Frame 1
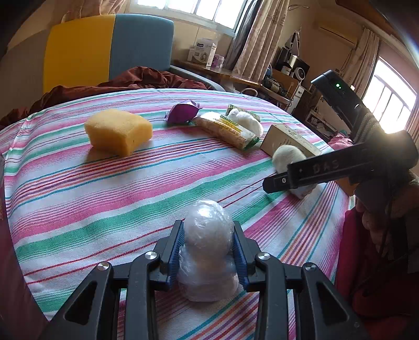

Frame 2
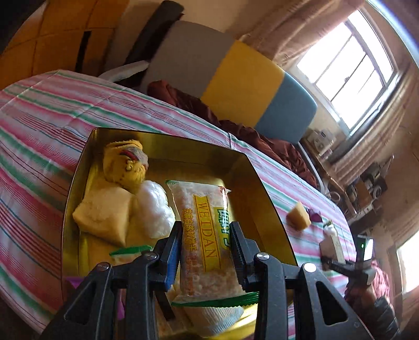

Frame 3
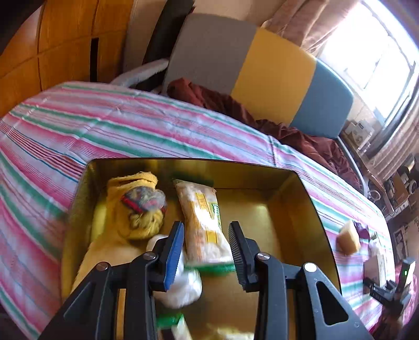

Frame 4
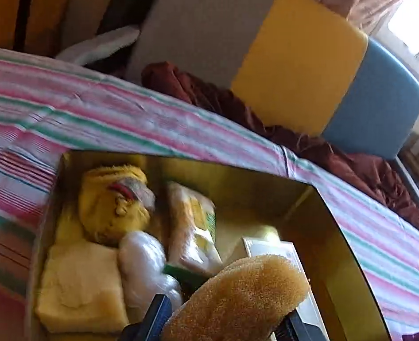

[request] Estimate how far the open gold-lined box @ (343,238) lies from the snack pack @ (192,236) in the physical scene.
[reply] Best guess: 0.158 m.
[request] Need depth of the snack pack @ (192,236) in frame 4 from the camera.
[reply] Somewhere near 0.204 m.
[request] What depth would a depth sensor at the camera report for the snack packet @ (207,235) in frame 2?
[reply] It's 0.101 m away.
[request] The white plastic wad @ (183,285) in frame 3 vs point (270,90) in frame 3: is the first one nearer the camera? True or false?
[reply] true
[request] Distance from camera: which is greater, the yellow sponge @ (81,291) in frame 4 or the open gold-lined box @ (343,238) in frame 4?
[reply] It's the open gold-lined box.
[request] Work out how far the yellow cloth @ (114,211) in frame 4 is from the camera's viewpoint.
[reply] I'd estimate 0.185 m.
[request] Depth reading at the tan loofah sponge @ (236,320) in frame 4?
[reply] Roughly 0.083 m.
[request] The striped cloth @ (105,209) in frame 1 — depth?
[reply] 0.114 m.
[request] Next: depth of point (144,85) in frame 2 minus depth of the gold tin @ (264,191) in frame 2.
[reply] Just about 0.522 m.
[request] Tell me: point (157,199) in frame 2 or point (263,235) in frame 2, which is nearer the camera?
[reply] The nearer one is point (157,199) in frame 2.
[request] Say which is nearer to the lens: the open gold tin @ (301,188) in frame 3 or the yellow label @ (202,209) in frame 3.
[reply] That's the yellow label.
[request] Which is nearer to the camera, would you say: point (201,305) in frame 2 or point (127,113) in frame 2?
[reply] Should be point (201,305) in frame 2.
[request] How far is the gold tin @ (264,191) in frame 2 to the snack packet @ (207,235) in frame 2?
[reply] ~0.186 m
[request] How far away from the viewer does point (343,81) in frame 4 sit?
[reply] 0.876 m from the camera.
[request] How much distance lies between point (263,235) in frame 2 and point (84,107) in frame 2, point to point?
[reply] Estimated: 0.446 m.
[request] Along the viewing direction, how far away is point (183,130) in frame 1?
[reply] I'd say 0.240 m.
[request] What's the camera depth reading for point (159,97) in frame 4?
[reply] About 0.446 m.
